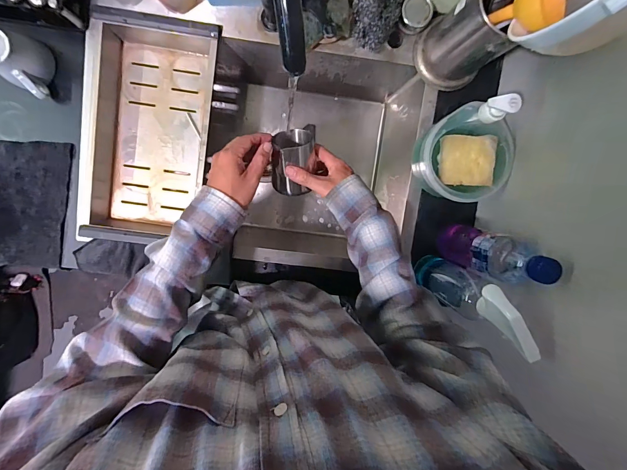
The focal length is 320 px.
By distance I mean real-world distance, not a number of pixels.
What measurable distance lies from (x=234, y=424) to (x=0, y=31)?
1.999 ft

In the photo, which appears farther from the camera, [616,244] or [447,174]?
[447,174]

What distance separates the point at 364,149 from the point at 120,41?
0.54 m

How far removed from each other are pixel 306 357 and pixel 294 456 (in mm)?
117

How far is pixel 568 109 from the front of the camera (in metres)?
0.44

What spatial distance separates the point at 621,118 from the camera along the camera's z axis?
1.217ft

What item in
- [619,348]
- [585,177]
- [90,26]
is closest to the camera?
[619,348]

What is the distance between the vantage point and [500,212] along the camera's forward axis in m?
0.53

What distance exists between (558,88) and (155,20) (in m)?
0.62

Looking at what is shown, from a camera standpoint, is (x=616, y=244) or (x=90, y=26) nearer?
(x=616, y=244)

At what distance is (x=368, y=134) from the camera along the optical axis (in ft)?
2.50

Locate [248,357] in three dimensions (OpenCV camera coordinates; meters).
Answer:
(-0.076, 0.140, 0.367)

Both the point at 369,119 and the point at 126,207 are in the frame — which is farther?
the point at 369,119

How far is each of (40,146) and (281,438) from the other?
2.005ft

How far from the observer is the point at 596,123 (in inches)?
15.75

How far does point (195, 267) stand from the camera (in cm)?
40.9

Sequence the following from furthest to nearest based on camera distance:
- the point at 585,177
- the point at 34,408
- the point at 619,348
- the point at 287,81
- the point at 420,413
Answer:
the point at 287,81 → the point at 585,177 → the point at 619,348 → the point at 34,408 → the point at 420,413

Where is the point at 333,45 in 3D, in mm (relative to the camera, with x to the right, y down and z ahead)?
(32, -324, 535)

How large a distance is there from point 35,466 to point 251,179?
34.4 centimetres

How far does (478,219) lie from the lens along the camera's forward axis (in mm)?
603

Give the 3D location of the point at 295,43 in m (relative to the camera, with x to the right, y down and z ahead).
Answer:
(-0.015, -0.157, 0.256)

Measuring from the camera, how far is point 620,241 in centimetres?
35.2

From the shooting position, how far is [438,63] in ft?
1.74
